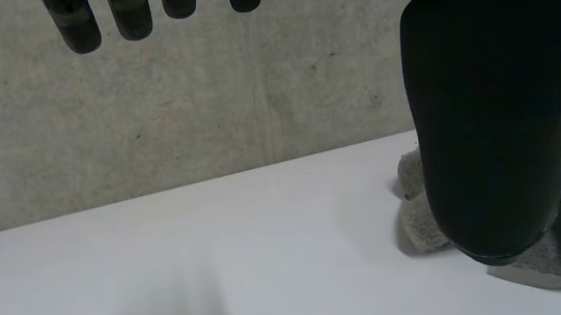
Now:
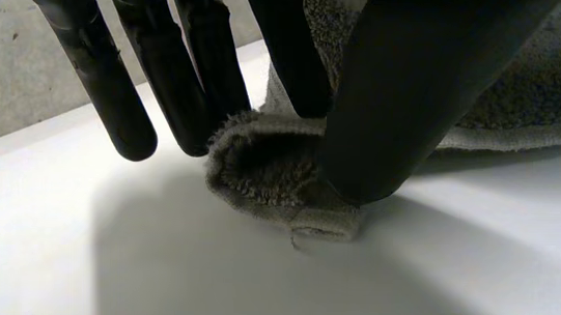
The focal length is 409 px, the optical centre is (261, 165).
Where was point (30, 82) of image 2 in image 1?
[141, 168]
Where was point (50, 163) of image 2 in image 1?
[157, 243]
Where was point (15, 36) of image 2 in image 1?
[138, 137]
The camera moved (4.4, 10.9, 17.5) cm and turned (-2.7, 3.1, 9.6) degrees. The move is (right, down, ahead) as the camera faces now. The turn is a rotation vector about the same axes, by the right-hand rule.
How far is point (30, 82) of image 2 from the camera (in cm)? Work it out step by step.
Match in image 1: (141, 168)
Lens distortion: small
Corrected for the turn = (141, 168) rotated by (2.7, -3.1, -9.6) degrees = (117, 171)
Disparity in y = 171 - 82 = 89 px
Pixels from centre = 171 - 165 = 6 px
Depth = (focal length * move down - pixels from centre * move ahead) / disparity = (409 * 10.9 - 6 * 17.5) / 89 = (4458.1 - 105) / 89 = 4353.1 / 89 = 48.9 cm
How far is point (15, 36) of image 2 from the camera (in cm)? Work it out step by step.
Match in image 1: (138, 137)
Lens distortion: small
Corrected for the turn = (138, 137) rotated by (2.7, -3.1, -9.6) degrees = (108, 140)
Disparity in y = 140 - 36 = 104 px
Pixels from centre = 140 - 165 = -25 px
Depth = (focal length * move down - pixels from centre * move ahead) / disparity = (409 * 10.9 - (-25) * 17.5) / 104 = (4458.1 - (-437.5)) / 104 = 4895.6 / 104 = 47.1 cm
